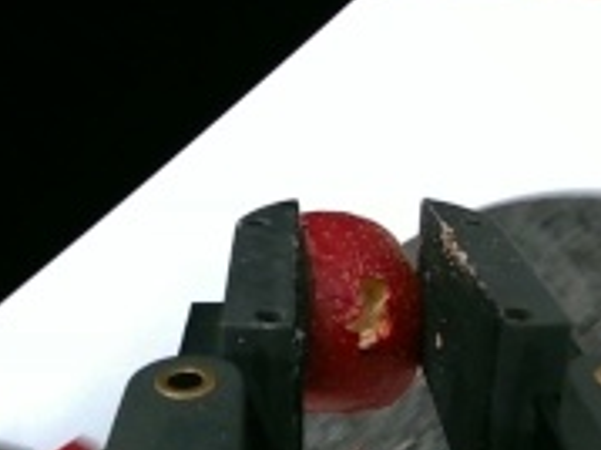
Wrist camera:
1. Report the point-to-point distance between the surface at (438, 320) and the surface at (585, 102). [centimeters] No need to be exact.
approx. 32 cm
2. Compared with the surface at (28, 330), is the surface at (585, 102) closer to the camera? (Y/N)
Y
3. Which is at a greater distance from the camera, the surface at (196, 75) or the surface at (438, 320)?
the surface at (196, 75)
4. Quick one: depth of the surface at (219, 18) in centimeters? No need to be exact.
approx. 85 cm
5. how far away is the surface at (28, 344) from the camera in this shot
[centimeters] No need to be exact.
approx. 51 cm
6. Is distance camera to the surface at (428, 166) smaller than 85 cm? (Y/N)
Y
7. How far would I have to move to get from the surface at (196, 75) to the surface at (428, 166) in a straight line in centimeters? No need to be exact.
approx. 51 cm
